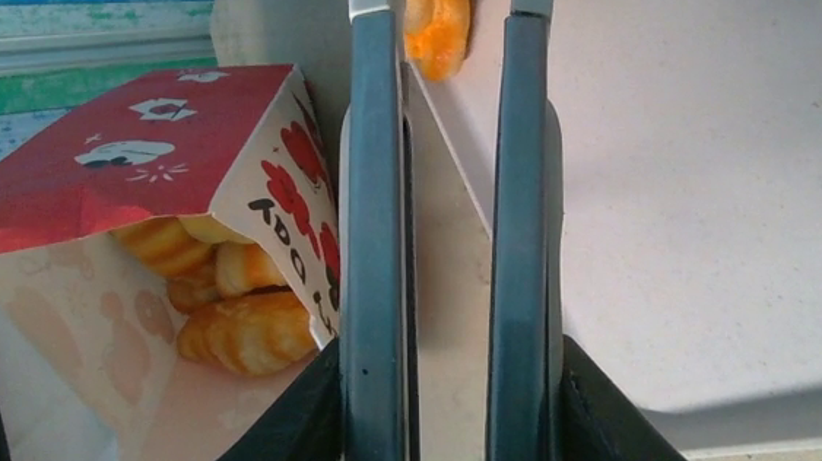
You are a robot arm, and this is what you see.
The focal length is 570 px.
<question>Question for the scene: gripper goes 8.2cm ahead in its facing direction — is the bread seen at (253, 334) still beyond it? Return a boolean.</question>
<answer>true</answer>
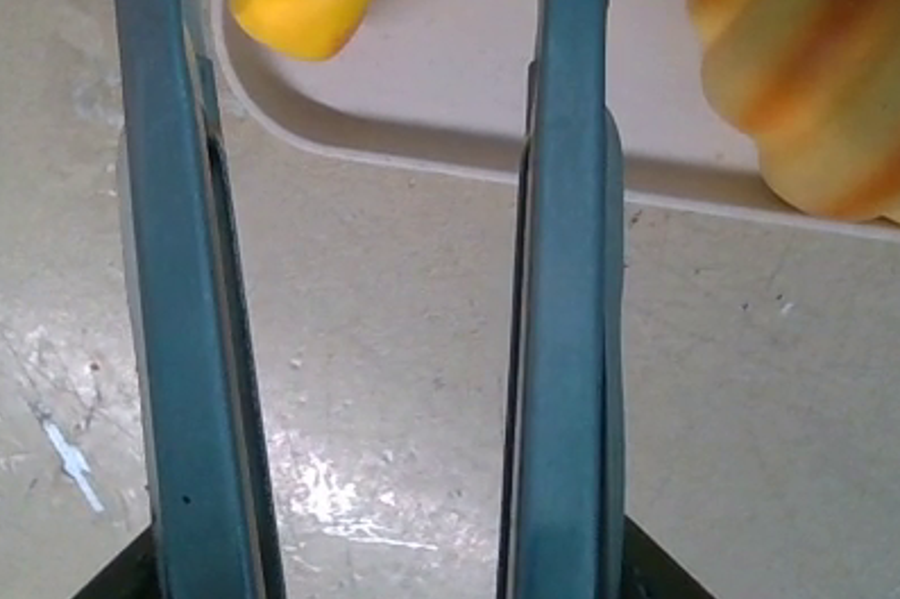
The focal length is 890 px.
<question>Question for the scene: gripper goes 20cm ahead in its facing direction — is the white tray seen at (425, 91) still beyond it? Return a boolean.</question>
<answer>false</answer>
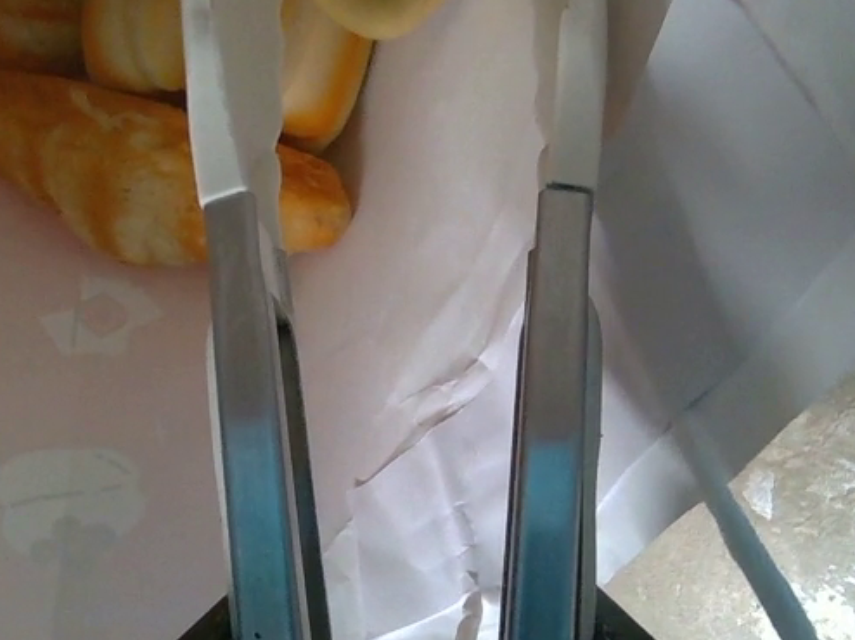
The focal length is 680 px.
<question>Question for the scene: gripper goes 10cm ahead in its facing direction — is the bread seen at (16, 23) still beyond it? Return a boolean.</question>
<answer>true</answer>
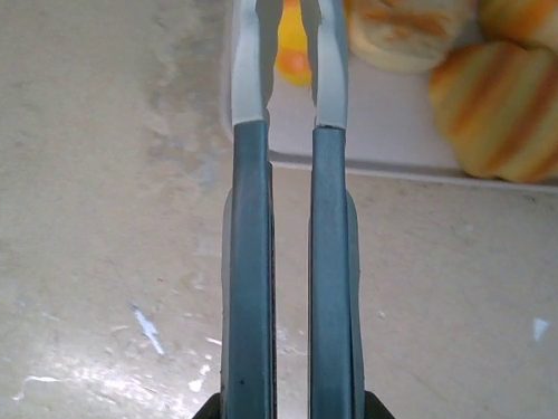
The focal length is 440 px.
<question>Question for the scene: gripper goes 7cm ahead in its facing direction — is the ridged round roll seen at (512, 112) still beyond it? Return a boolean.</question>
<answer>true</answer>
